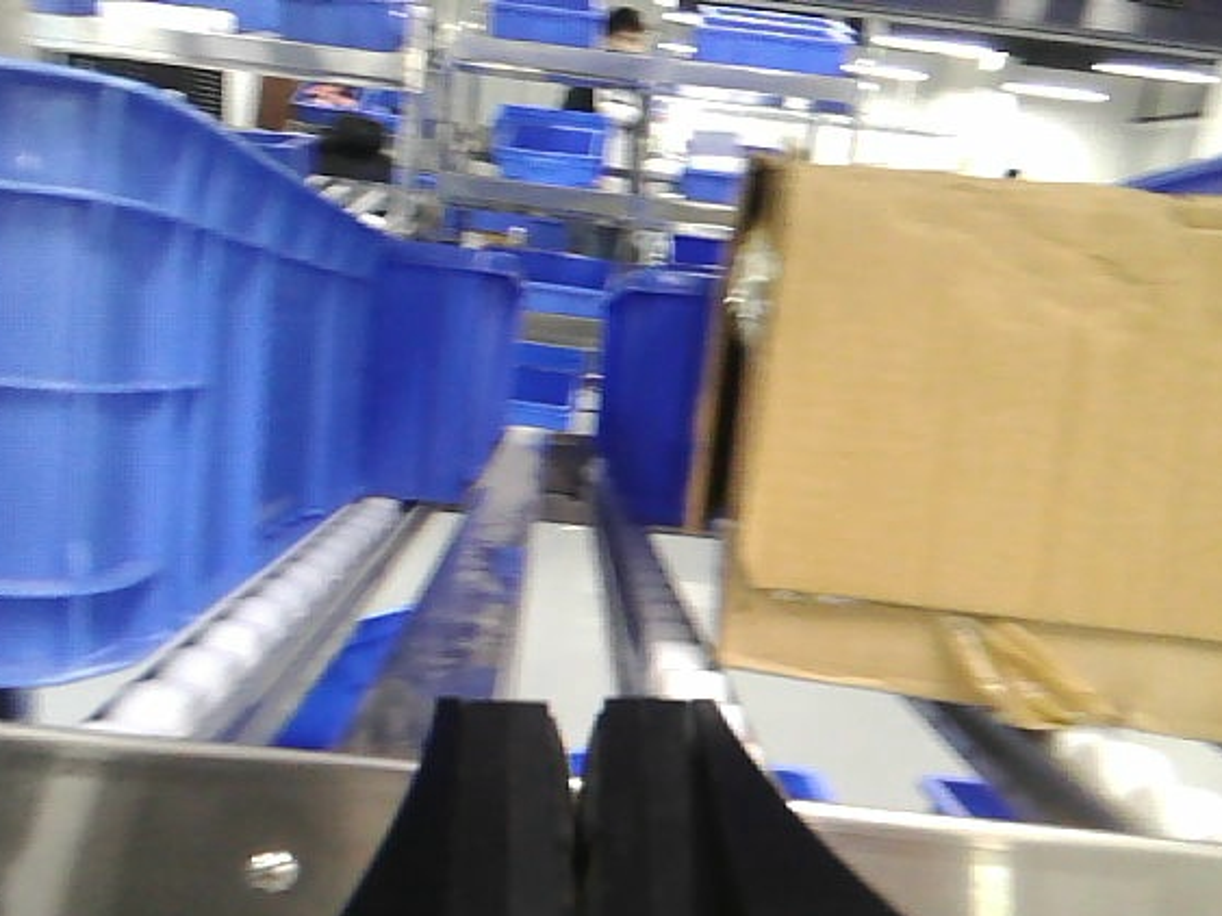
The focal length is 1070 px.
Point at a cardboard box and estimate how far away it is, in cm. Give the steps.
Position in the image: (1010, 415)
Edges: (981, 705), (1025, 184)
Apparent size = √((1025 - 981)² + (705 - 184)²) = 523 px
Actual size ≈ 19.7 cm
Distance = focal length × actual size / apparent size = 1070 × 19.7 / 523 = 40.3 cm
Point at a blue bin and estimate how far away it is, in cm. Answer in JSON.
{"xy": [122, 370], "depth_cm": 31.8}
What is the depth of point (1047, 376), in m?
0.399
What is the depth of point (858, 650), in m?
0.424
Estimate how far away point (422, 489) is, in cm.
73.7
